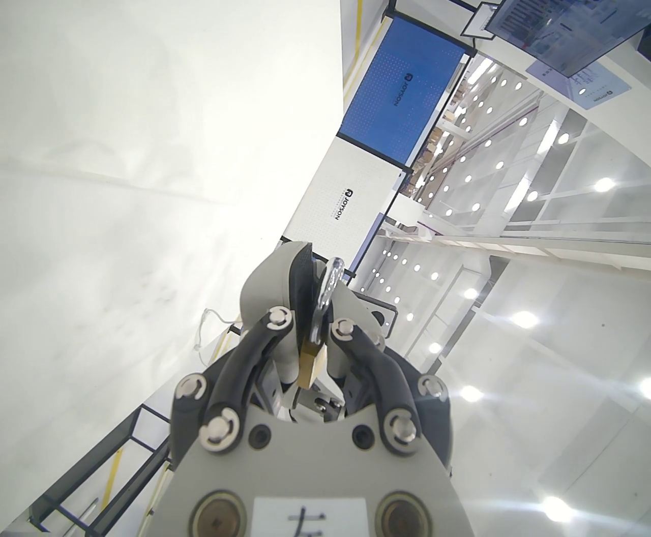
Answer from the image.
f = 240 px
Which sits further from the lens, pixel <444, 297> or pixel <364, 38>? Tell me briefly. Looks like pixel <444, 297>.
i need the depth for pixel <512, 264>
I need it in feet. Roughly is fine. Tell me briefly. Close to 18 feet.
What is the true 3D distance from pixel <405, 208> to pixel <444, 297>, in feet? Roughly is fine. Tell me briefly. 9 feet or so.
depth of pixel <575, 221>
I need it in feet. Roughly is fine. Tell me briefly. Depth: 14 feet.
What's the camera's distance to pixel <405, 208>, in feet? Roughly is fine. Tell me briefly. 20 feet or so.
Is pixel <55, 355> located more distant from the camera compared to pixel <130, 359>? no
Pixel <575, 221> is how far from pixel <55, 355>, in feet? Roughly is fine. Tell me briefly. I'd say 22 feet.
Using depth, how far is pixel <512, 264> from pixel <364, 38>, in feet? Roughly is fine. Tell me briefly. That's roughly 19 feet.
